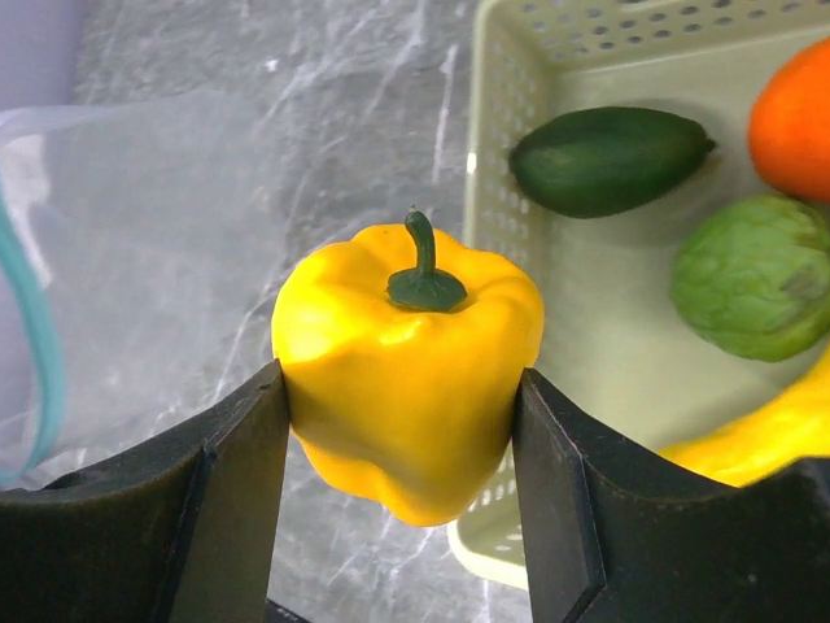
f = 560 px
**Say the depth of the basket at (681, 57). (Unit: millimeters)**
About 316 mm.

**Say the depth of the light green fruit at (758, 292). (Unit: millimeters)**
About 227 mm.

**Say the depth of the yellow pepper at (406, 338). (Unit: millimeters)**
About 120 mm.

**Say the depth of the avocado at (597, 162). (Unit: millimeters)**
About 279 mm.

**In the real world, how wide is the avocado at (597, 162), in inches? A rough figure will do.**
About 2 in.

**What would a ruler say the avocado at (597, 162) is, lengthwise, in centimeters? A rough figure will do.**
About 10 cm.

